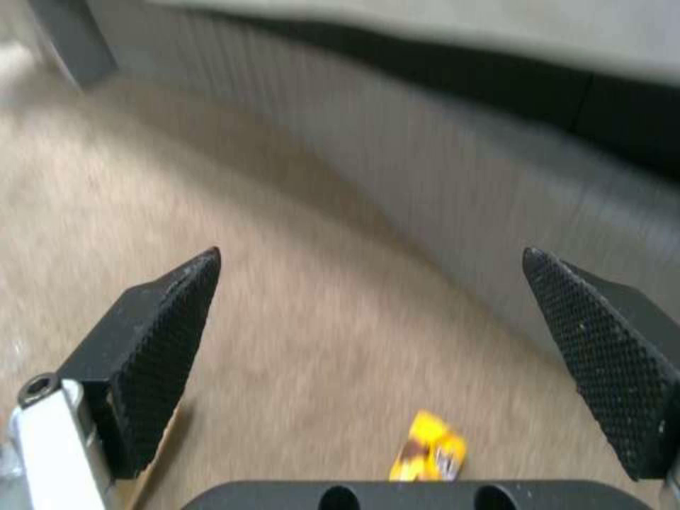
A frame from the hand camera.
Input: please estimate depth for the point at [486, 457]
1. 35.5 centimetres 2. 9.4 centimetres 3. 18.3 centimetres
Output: 1. 35.5 centimetres
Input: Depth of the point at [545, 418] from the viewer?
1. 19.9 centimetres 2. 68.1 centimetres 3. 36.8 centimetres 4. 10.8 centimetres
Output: 3. 36.8 centimetres
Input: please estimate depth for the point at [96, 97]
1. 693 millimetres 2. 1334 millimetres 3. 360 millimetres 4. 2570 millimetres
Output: 1. 693 millimetres
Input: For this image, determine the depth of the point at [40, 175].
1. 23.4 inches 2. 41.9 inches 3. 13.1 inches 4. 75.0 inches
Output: 1. 23.4 inches
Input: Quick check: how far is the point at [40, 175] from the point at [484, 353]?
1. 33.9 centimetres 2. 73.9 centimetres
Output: 2. 73.9 centimetres
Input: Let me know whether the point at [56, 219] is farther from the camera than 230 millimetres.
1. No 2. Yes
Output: 2. Yes
